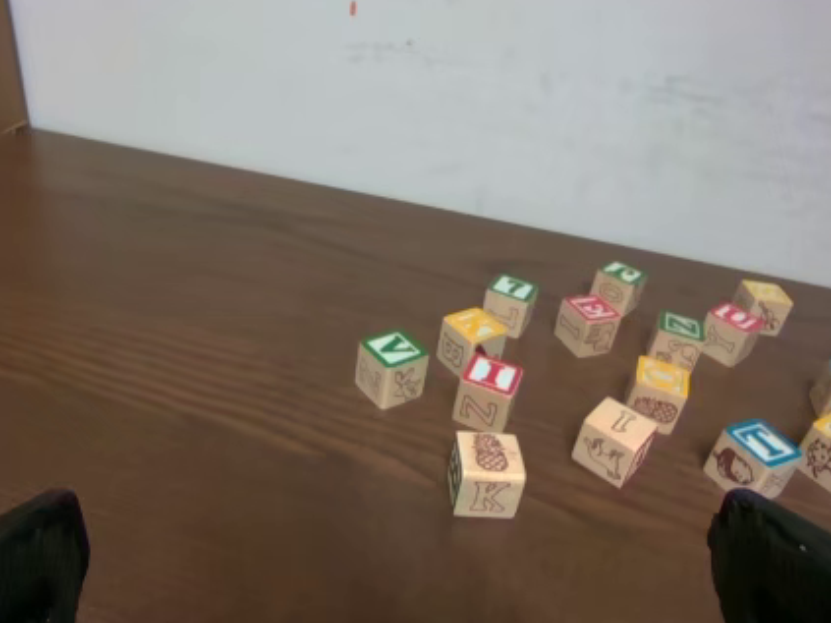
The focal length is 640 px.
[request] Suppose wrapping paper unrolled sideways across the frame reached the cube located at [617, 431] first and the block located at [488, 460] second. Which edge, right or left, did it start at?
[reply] Right.
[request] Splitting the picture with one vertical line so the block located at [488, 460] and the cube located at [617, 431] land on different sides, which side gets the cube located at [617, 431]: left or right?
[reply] Right.
